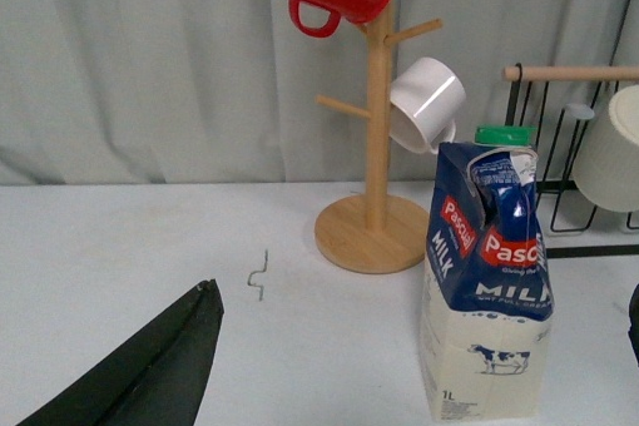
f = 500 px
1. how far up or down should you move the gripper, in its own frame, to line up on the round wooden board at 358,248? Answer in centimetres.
down: 23.1 centimetres
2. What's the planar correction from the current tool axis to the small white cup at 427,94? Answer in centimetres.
right: 4.4 centimetres / down: 9.1 centimetres
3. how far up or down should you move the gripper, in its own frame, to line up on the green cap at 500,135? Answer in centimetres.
down: 5.0 centimetres
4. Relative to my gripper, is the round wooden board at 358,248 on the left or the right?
left
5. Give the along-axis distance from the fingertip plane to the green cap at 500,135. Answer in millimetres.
179 millimetres
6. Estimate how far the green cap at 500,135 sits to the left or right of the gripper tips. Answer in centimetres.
right: 6.4 centimetres
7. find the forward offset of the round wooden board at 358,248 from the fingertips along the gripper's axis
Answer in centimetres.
31.1 centimetres
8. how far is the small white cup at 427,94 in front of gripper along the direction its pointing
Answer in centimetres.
35.6 centimetres
